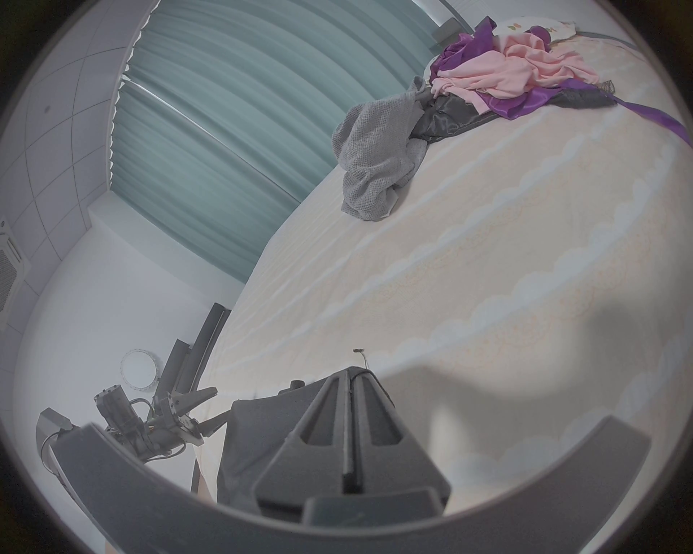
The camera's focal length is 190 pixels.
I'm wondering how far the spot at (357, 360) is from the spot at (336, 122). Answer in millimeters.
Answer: 1467 mm
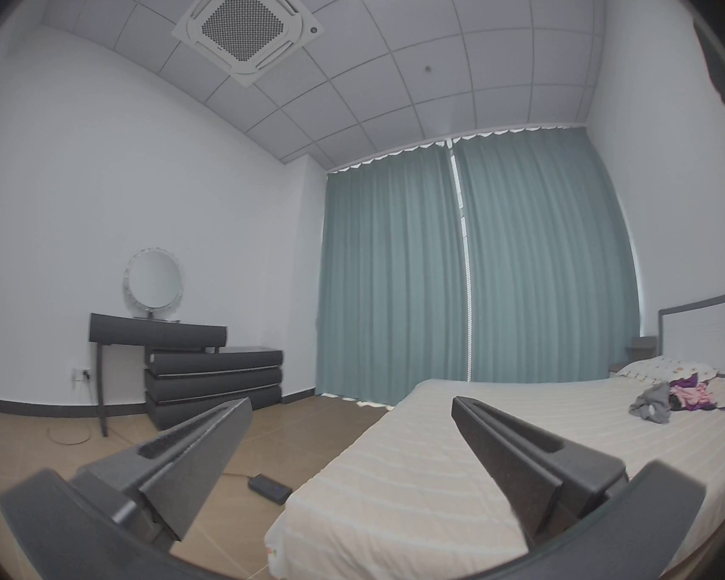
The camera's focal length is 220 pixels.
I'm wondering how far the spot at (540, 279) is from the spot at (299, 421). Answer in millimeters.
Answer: 2334 mm
